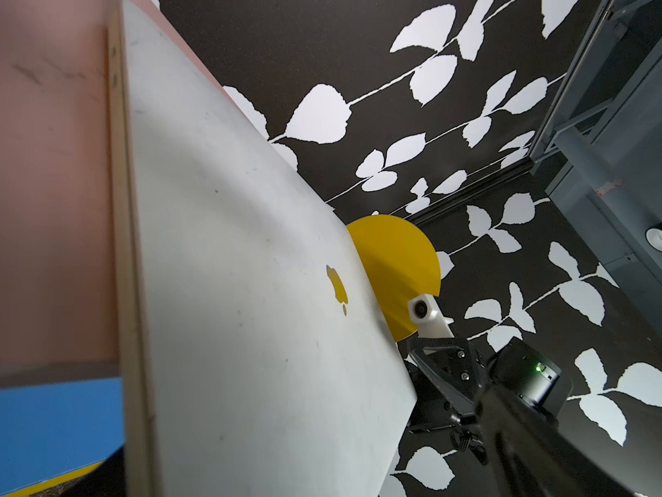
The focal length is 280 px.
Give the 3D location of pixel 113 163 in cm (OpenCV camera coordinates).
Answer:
(-6.6, -2.4, 8.7)

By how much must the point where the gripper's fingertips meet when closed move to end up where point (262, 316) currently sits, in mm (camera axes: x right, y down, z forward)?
(-31, -23, 15)

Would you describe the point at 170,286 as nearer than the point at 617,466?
Yes

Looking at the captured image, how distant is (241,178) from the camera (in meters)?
0.149

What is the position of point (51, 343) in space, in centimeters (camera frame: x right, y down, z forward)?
(-5.7, 1.8, 6.0)

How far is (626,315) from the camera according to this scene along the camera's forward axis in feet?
1.972

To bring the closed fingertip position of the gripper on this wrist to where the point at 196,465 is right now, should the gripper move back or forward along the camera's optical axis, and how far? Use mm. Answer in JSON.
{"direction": "back", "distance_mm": 33}

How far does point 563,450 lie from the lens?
0.064m

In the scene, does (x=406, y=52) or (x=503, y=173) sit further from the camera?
(x=503, y=173)

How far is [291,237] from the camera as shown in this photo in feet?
0.590

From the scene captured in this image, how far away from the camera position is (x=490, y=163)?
0.717 meters

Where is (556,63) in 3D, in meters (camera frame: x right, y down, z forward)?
(0.417, -0.319, 0.485)

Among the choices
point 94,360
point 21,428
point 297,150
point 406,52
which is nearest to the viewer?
point 94,360

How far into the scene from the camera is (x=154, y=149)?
9.5cm

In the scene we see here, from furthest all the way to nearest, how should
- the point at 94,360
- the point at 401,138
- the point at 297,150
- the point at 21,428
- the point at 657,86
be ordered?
the point at 657,86
the point at 401,138
the point at 297,150
the point at 21,428
the point at 94,360

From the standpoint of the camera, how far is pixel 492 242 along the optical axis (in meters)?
0.745

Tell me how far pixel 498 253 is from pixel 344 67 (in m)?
0.618

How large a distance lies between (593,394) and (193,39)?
92.2cm

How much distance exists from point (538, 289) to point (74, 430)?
0.862m

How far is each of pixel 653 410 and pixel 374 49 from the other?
84.6cm

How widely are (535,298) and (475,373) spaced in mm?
570

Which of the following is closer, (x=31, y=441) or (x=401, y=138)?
(x=31, y=441)

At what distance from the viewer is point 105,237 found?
0.079m

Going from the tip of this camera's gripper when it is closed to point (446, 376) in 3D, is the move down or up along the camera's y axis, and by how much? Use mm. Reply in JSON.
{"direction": "down", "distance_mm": 59}

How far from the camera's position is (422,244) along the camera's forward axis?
0.441 m

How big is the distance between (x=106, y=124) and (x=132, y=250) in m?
0.051

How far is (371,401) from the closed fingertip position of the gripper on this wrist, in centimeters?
10.5
